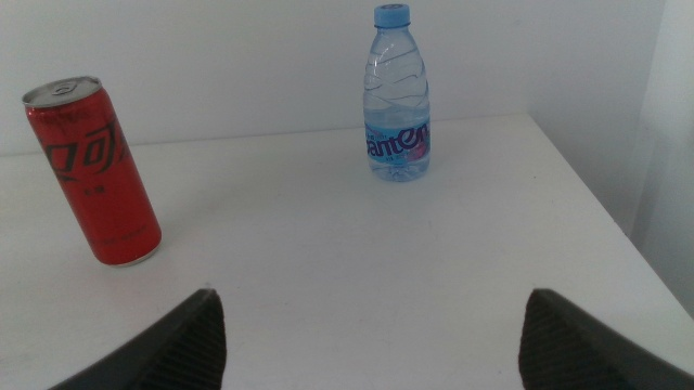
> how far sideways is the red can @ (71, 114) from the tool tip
left: 19.6 centimetres
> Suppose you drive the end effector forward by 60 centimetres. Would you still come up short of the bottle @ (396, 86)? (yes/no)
no
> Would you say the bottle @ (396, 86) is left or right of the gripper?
right
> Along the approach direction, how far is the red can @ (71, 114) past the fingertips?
23.4 centimetres
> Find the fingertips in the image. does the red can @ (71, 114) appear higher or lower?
higher
